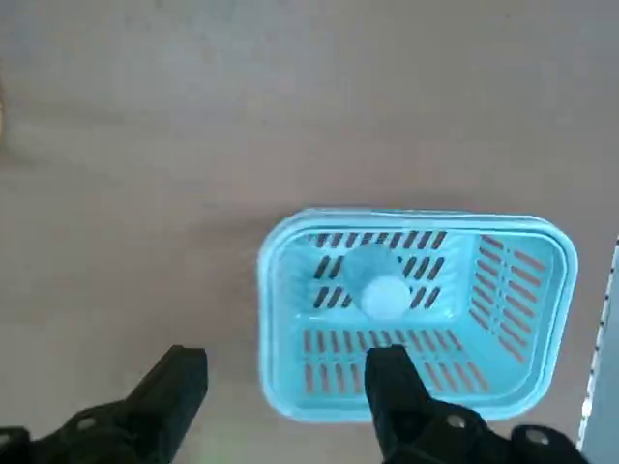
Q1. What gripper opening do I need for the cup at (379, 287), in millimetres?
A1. The span of the cup at (379, 287) from edge to edge is 62 millimetres.

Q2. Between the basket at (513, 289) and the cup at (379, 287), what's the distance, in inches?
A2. The straight-line distance between the basket at (513, 289) and the cup at (379, 287) is 5.7 inches.

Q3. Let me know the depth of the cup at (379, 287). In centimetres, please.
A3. In this image, the depth of the cup at (379, 287) is roughly 38.8 centimetres.

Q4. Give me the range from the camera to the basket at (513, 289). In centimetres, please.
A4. The basket at (513, 289) sits 39.5 centimetres from the camera.

